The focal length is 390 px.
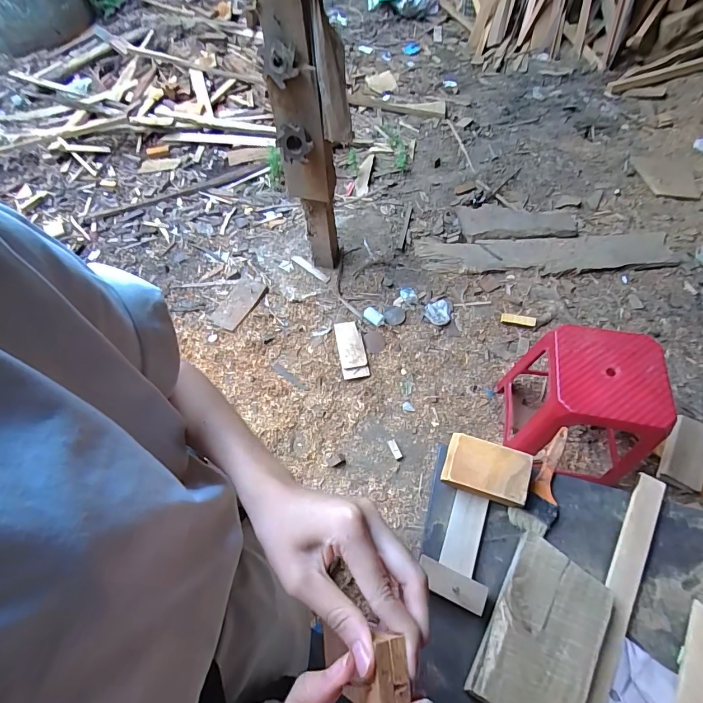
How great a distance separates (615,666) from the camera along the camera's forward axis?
1.519ft

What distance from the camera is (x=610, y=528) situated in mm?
546

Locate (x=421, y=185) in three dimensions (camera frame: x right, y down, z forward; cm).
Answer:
(38.5, -91.0, 214.7)

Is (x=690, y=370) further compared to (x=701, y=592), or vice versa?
(x=690, y=370)

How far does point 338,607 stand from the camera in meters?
0.22

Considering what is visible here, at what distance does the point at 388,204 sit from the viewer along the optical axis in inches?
81.05

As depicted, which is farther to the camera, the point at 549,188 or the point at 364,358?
the point at 549,188

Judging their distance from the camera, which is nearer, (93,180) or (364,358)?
(364,358)

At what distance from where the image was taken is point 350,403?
1471 mm

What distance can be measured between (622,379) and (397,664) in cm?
101.7

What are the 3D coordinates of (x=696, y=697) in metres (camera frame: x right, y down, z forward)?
(0.375, 0.377, 0.427)

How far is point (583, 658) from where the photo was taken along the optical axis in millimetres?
452

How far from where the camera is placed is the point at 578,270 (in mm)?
1732

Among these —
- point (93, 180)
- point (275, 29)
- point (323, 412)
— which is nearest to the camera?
point (275, 29)

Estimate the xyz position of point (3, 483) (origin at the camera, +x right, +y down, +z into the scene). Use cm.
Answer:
(-15.8, 6.0, 17.8)

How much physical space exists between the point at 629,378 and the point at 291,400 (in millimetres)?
1053

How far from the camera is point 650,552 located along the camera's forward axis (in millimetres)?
529

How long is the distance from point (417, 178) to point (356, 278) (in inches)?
32.27

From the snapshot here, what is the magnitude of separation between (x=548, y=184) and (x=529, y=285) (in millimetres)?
810

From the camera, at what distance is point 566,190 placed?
2.10m

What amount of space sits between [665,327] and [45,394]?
78.89 inches

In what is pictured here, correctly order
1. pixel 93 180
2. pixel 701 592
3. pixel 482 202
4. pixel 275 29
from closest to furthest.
1. pixel 701 592
2. pixel 275 29
3. pixel 482 202
4. pixel 93 180

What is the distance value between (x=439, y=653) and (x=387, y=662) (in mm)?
382
